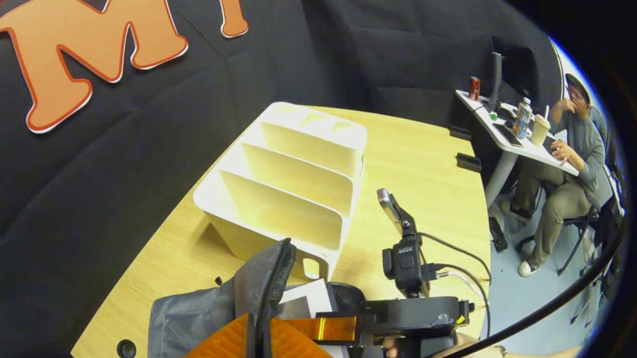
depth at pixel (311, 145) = 551 millimetres.
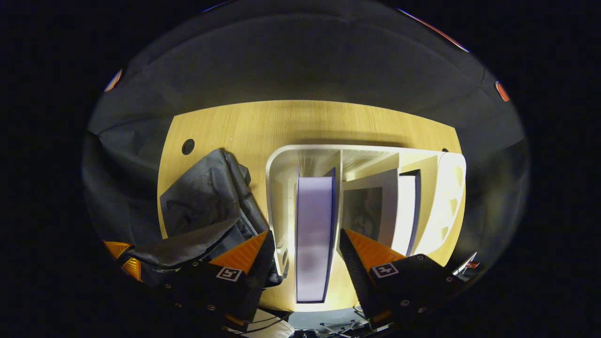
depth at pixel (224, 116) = 369 millimetres.
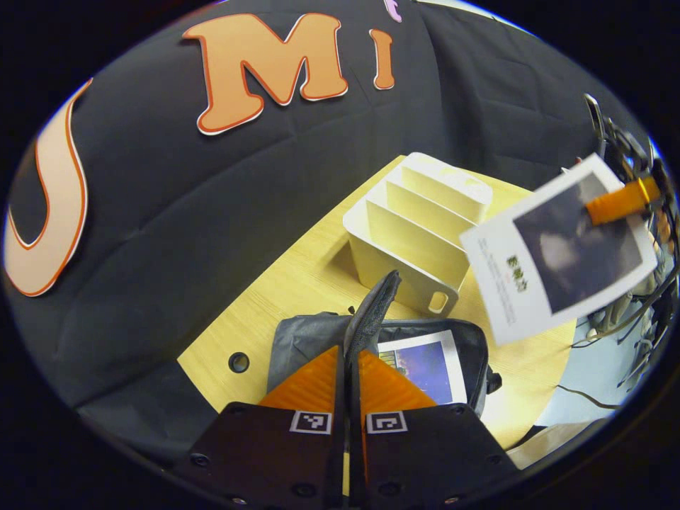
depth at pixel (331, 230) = 652 millimetres.
